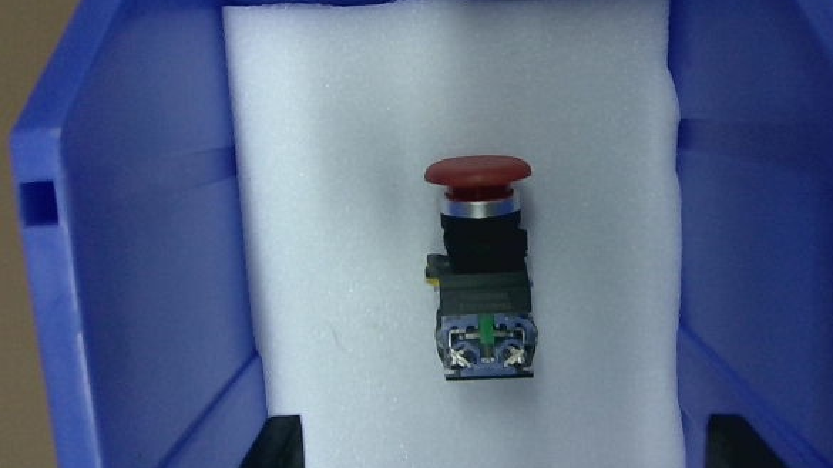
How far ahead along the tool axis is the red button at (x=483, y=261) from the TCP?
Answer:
About 7.7cm
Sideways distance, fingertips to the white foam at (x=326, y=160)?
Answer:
Left by 6.4cm
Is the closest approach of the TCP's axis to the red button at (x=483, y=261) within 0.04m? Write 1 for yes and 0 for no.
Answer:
1
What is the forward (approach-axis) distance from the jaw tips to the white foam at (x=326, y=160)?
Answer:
About 10.3cm
